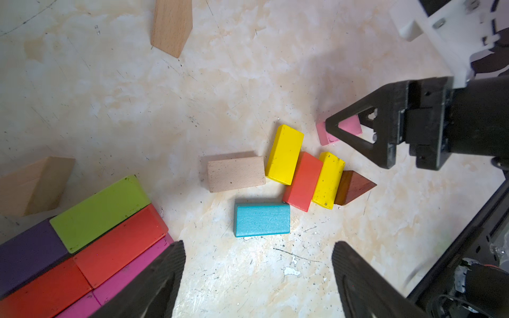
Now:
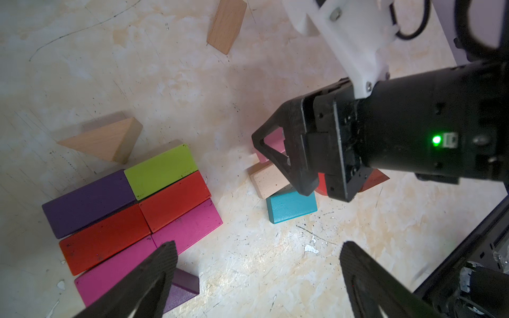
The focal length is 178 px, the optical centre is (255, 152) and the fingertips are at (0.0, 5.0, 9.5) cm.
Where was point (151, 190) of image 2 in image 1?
[88, 239]
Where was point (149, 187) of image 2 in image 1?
[85, 235]
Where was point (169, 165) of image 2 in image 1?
[109, 205]
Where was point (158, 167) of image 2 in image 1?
[94, 209]
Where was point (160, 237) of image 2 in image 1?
[105, 292]
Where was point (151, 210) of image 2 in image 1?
[90, 263]
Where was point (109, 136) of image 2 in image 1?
[21, 183]
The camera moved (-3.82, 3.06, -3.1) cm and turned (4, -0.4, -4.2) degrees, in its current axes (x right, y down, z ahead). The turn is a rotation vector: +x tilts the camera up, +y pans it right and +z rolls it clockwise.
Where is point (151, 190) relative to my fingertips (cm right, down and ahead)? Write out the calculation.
In image 1: (88, 239)
Lens distortion: small
Corrected for the turn = (88, 239) rotated by (-4, 0.4, 4.2) degrees = (78, 241)
Disparity in x = 78 - 151 = -73 px
Pixels from centre = 78 - 255 = -177 px
Depth = (focal length * move right - pixels from centre * move ahead) / disparity = (178 * (-3.82) - (-177) * (-3.1)) / (-73) = (-679.96 - 548.7) / (-73) = -1228.66 / (-73) = 16.8 cm
Right of the camera ~ -9.9 cm
Down from the camera ~ 3.4 cm
From the fingertips = (right, down, depth) - fingertips = (-9.9, 3.4, 16.8) - (0.0, 5.0, 9.5) = (-9.9, -1.6, 7.3) cm
Would closing now pinch that exact spot? no
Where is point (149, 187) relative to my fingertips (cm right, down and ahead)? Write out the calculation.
In image 1: (85, 235)
Lens distortion: small
Corrected for the turn = (85, 235) rotated by (-4, 0.4, 4.2) degrees = (76, 237)
Disparity in x = 76 - 149 = -73 px
Pixels from centre = 76 - 255 = -179 px
Depth = (focal length * move right - pixels from centre * move ahead) / disparity = (178 * (-3.82) - (-179) * (-3.1)) / (-73) = (-679.96 - 554.9) / (-73) = -1234.86 / (-73) = 16.9 cm
Right of the camera ~ -10.1 cm
Down from the camera ~ 3.1 cm
From the fingertips = (right, down, depth) - fingertips = (-10.1, 3.1, 16.9) - (0.0, 5.0, 9.5) = (-10.1, -1.9, 7.4) cm
Would closing now pinch that exact spot? no
